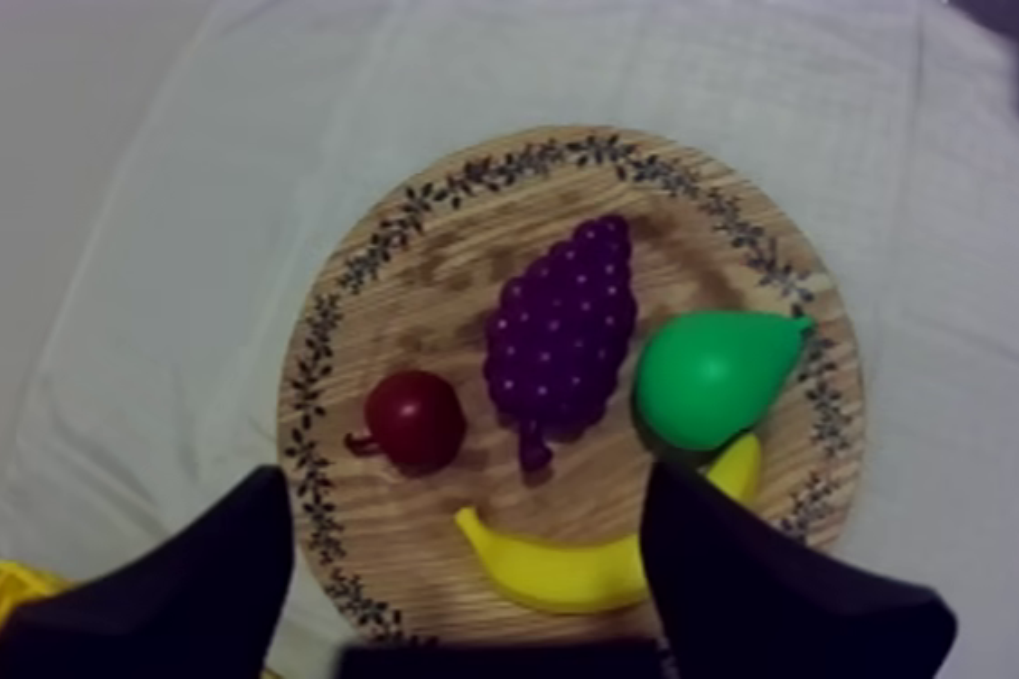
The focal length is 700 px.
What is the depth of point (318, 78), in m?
0.487
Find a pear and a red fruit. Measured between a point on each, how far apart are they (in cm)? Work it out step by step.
Pear: at (721, 354), depth ≈ 29.4 cm
Red fruit: at (414, 410), depth ≈ 35.1 cm
Offset in the image plane ≈ 14.1 cm
Depth offset = 35.1 - 29.4 = 5.7 cm
Total distance = √(offset in the image plane² + depth offset²) = √(14.1² + 5.7²) = 15.2 cm
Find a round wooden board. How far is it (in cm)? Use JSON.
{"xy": [477, 215], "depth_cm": 40.6}
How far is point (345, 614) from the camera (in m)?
0.372
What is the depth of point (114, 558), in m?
0.448
